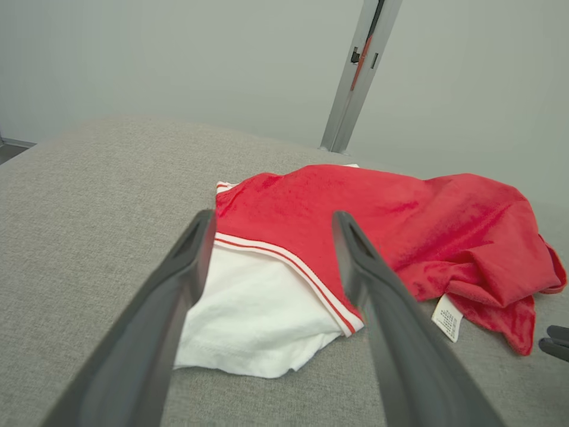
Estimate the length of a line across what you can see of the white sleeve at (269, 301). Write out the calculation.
Actual span ≈ 8.4 cm
Edge pixels: (252, 375), (280, 259)
Span in the image = sqrt((280 - 252)^2 + (375 - 259)^2) = 119 px
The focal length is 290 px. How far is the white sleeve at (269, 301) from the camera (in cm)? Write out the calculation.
Depth = focal length * actual span / span in the image = 290 * 8.4 / 119 = 20.5 cm
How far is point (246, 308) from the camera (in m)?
0.20
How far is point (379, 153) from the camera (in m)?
0.84
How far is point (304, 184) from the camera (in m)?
0.30
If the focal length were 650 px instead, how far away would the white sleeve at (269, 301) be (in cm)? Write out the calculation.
Depth = focal length * actual span / span in the image = 650 * 8.4 / 119 = 45.9 cm
